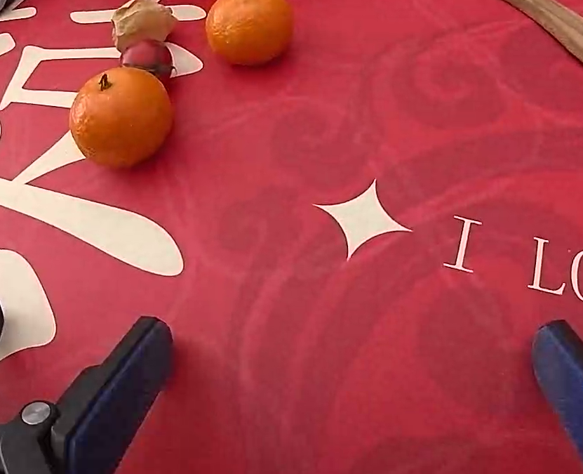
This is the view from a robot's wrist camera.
The round tabletop at 416,109 farther than the point at 89,433 by, in meters? Answer in a sentence.

That's about 0.078 metres.

The point at 439,198 farther than the point at 226,472 by, in meters? Answer in a sentence.

That's about 0.029 metres.

The point at 344,83 farther than the point at 240,255 by, in meters? Answer in a sentence.

That's about 0.028 metres.

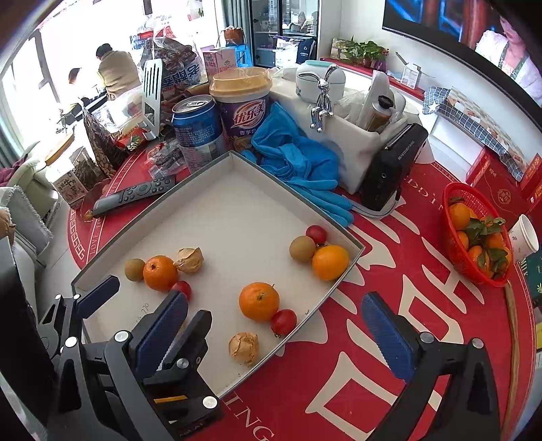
The point at 182,193 farther than the tomato at 284,322 by, in meters? Answer in a sentence.

That's about 0.080 metres.

The point at 198,71 farther than the point at 405,134 by, in meters? Answer in a sentence.

That's about 0.096 metres.

The point at 136,109 farther than the point at 262,268 by, in meters? Answer in a sentence.

That's about 0.130 metres.

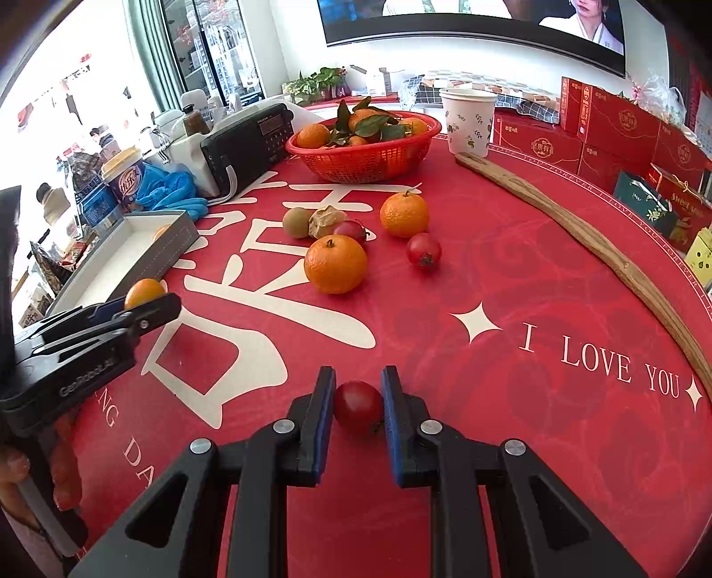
The paper cup at 467,122 farther than the red tablecloth at 533,275 by, in meters? Answer in a sentence.

That's about 0.089 metres.

The point at 381,91 farther than the point at 418,498 by, in meters? Answer in a sentence.

That's about 1.225 metres.

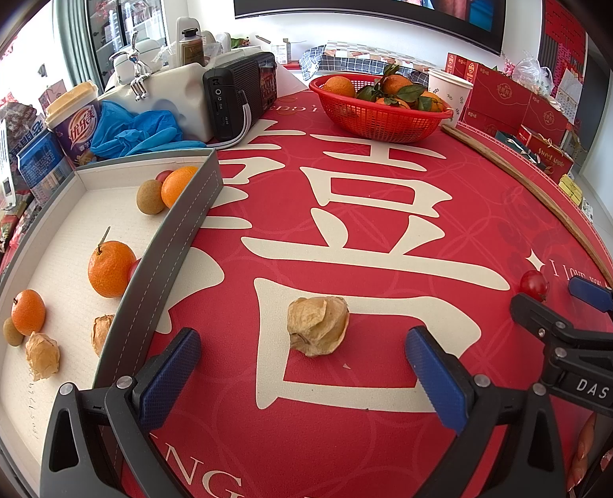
The red counter at 388,212 farther than the point at 471,311 by, in meters? Answer in a sentence.

That's about 0.051 metres.

